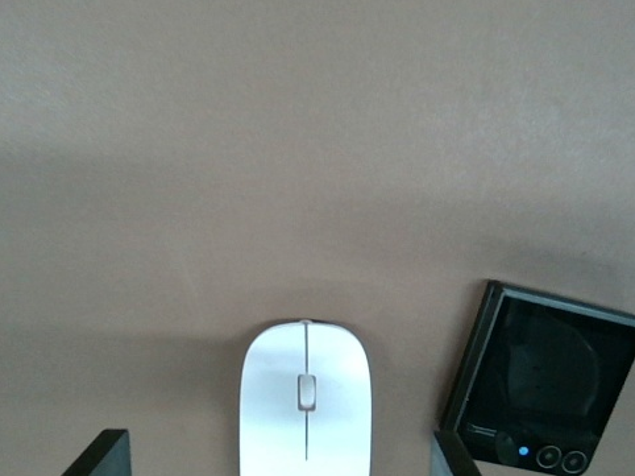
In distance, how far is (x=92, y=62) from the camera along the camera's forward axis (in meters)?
0.205

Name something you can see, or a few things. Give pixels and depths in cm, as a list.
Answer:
- white mouse [304,430]: 21.2 cm

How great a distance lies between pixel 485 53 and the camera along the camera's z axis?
21.7cm

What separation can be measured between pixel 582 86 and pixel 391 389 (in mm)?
158

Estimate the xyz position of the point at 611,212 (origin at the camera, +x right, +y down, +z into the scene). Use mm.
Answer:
(134, -11, 233)

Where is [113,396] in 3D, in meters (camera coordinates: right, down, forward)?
(-0.093, 0.072, 0.227)

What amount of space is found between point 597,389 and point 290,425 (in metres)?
0.145

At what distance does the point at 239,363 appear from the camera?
0.755 feet

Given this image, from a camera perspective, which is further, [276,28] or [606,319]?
[606,319]

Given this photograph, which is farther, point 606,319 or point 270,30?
point 606,319

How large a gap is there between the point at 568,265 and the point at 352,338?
107 millimetres

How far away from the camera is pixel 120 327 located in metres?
0.223

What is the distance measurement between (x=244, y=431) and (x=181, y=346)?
4.8 cm

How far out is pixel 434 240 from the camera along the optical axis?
0.228 meters

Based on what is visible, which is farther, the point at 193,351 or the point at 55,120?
the point at 193,351

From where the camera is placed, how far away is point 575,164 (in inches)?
8.97

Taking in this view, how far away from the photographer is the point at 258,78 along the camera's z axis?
21.1 centimetres

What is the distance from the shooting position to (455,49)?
216 mm
